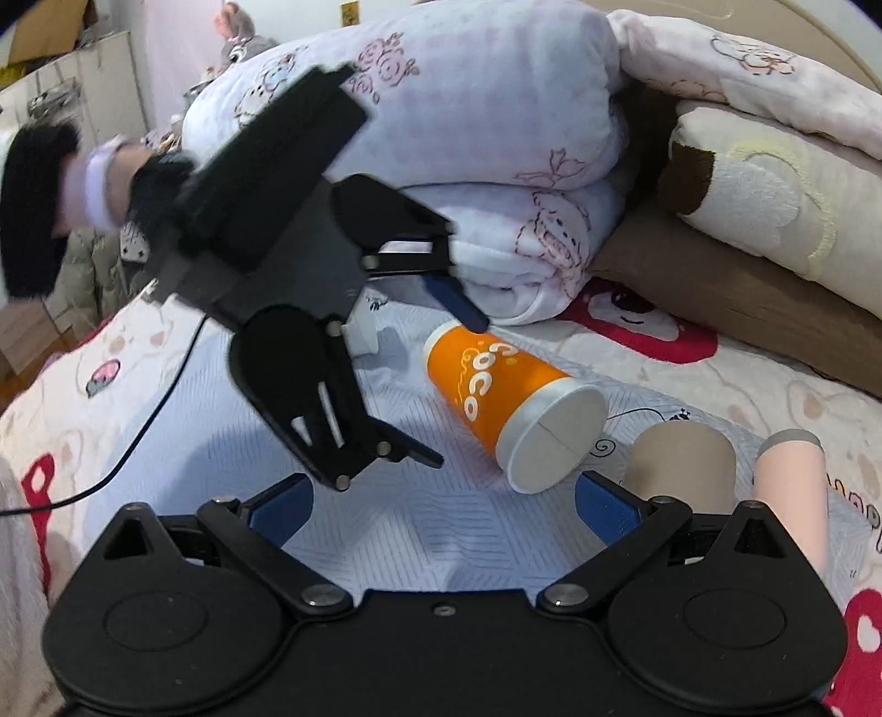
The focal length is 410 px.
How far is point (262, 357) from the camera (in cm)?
14.8
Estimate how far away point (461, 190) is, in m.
0.38
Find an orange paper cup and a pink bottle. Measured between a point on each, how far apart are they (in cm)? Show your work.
Orange paper cup: pixel (528, 412), depth ≈ 22.9 cm
Pink bottle: pixel (782, 474), depth ≈ 19.6 cm
Offset in the image plane ≈ 18.1 cm
Depth offset = 22.9 − 19.6 = 3.3 cm
Straight-line distance = √(offset in the image plane² + depth offset²) = √(18.1² + 3.3²) = 18.4 cm
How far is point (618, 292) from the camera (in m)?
0.47
